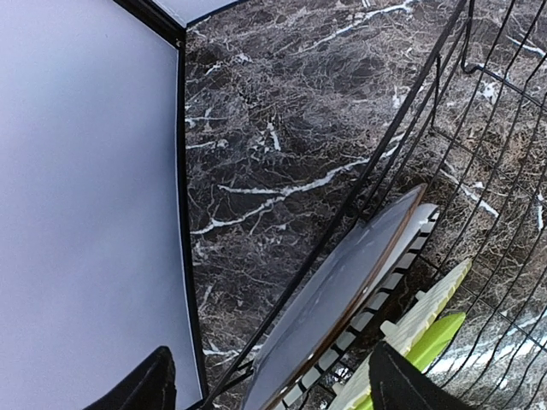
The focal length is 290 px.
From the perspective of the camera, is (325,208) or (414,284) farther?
(325,208)

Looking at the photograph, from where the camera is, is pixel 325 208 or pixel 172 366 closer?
pixel 172 366

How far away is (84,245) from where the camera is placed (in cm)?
27.8

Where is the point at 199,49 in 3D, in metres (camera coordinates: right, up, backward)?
(-0.106, 0.247, -0.410)

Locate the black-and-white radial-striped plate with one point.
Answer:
(342, 291)

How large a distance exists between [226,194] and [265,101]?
0.127 m

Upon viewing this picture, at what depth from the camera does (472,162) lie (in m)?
0.252

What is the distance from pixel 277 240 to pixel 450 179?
0.201 meters

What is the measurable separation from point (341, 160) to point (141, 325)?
31.6 centimetres

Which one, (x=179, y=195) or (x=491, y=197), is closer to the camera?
(x=491, y=197)

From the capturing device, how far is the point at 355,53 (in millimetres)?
313

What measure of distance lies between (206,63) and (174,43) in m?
0.136

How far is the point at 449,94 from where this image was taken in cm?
26.6

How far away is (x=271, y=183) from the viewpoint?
0.339 meters

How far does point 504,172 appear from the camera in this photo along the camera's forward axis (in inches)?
9.30

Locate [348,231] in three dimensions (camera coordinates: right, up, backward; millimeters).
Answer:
(86, -26, -299)

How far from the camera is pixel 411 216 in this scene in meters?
0.133

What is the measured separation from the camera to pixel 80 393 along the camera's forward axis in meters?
0.220
